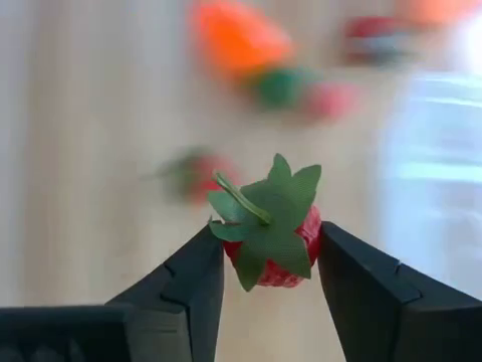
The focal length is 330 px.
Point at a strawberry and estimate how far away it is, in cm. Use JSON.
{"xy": [267, 232], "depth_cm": 9.0}
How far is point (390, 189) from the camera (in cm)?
24.3
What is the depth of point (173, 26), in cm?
25.4
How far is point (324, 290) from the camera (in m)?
0.10
